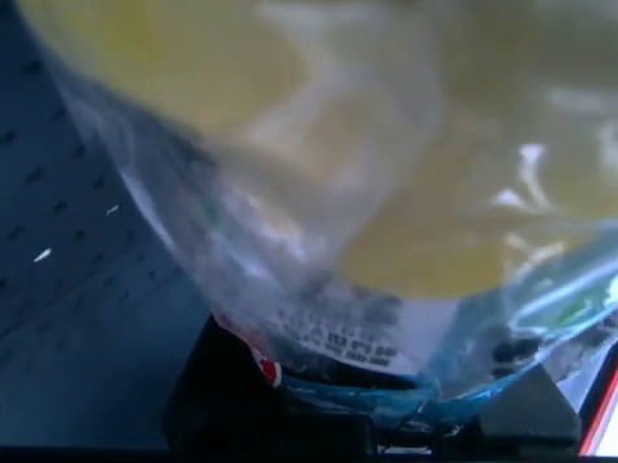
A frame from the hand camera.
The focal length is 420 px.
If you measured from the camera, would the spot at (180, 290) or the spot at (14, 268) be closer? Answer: spot at (14, 268)
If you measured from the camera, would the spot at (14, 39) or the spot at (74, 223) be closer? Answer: spot at (14, 39)
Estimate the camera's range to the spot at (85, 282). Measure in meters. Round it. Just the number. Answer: 0.27
